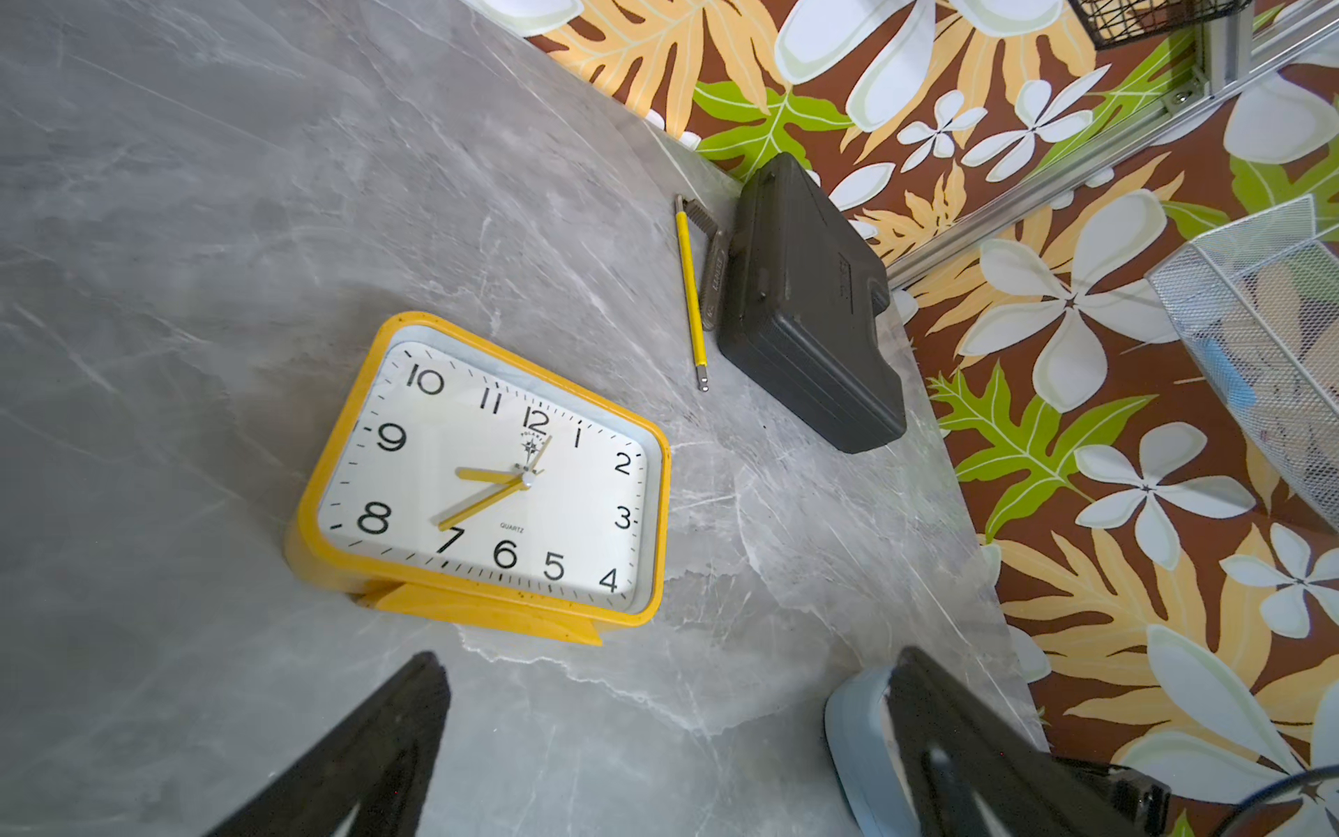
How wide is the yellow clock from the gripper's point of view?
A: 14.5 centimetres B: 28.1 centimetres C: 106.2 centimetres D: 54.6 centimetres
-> A
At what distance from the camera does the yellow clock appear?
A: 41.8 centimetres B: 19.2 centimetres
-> B
